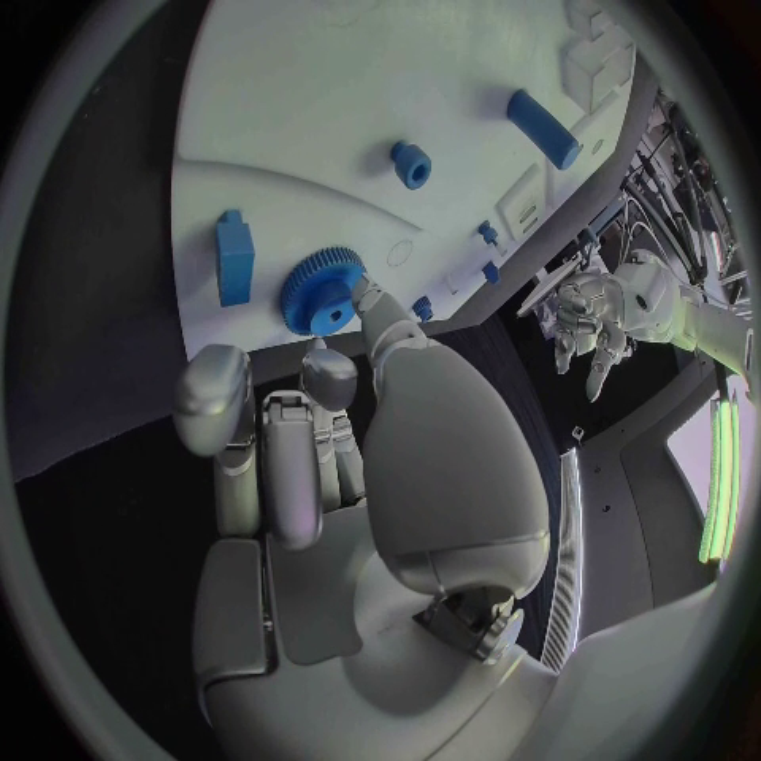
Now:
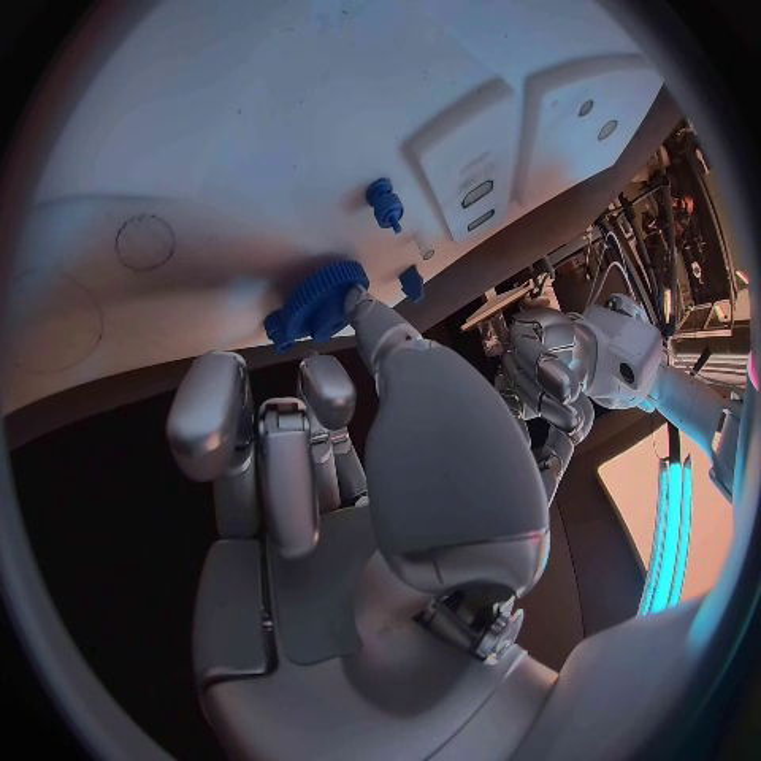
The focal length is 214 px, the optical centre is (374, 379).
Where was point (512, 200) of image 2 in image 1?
[547, 206]
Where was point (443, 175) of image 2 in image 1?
[512, 213]
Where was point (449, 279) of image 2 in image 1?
[510, 266]
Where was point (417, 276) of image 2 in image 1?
[494, 267]
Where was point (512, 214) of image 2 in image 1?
[548, 213]
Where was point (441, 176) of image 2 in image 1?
[511, 213]
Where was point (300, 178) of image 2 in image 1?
[459, 226]
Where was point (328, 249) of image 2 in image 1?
[457, 257]
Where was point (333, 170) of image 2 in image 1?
[471, 221]
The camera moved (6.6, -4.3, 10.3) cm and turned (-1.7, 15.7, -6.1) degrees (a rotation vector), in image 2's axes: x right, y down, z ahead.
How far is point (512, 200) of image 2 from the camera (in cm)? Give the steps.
In image 1: (547, 206)
Lens distortion: too large to triangulate
Estimated depth ~ 12.7 cm
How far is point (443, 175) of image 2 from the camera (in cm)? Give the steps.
In image 1: (512, 213)
Lens distortion: too large to triangulate
Estimated depth ~ 8.1 cm
